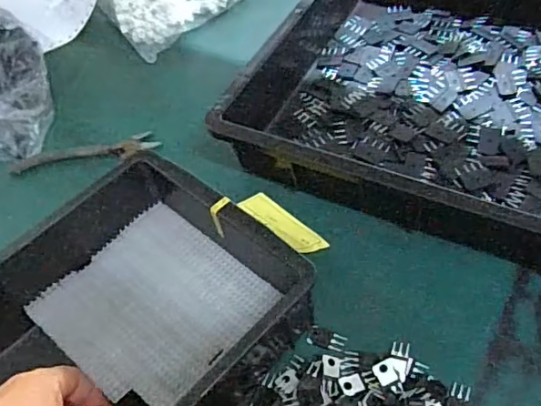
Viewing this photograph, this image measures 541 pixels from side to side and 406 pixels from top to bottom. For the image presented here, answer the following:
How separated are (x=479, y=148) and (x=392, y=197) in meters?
0.11

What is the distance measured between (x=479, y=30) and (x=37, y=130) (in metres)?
0.52

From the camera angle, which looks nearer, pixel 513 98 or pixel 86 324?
pixel 86 324

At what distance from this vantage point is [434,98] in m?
0.56

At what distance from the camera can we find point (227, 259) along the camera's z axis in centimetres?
45.1

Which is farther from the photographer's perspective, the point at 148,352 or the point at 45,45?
the point at 45,45

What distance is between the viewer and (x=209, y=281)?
0.44m

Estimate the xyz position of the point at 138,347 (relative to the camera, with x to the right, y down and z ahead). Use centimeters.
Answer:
(-9.8, 11.2, 41.3)

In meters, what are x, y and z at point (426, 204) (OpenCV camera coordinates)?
(0.148, 0.002, 0.476)

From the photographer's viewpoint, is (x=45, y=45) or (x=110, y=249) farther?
(x=45, y=45)

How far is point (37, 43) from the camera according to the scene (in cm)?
70.2

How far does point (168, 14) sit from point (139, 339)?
0.43 meters

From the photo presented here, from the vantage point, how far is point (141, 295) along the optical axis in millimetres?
441

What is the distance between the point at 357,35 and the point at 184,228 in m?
0.34

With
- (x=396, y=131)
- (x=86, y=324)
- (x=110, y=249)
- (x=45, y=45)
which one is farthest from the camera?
(x=45, y=45)

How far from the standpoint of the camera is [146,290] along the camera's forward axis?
1.455ft

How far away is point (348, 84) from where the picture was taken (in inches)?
23.56

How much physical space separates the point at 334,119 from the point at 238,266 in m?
0.20

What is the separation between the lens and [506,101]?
1.782 ft

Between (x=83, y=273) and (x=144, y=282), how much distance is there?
5.3 cm

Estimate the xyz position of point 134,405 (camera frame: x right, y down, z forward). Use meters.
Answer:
(-0.100, 0.154, 0.405)

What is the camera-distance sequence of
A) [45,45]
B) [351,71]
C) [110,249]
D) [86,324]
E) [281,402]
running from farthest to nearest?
1. [45,45]
2. [351,71]
3. [110,249]
4. [86,324]
5. [281,402]

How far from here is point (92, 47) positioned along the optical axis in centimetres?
71.3
